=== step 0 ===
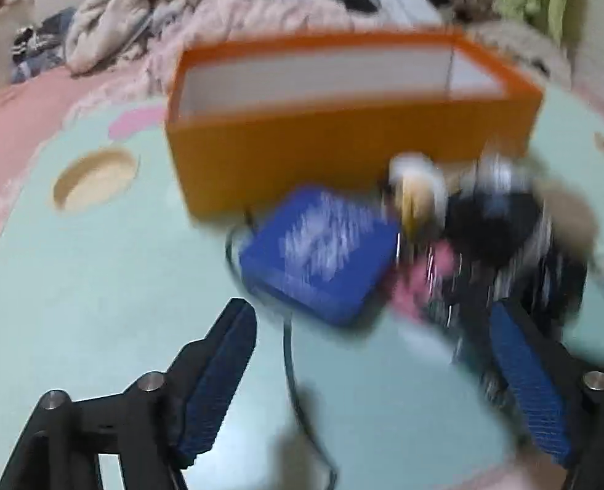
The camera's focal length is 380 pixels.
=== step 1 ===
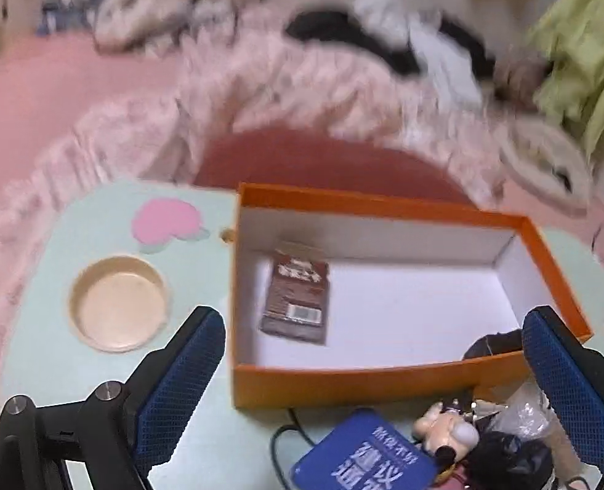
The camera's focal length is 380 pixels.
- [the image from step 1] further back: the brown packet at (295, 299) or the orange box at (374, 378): brown packet
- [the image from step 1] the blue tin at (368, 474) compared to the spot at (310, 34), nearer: blue tin at (368, 474)
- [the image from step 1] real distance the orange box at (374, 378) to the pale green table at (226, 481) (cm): 10.6
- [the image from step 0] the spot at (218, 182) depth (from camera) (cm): 20.3
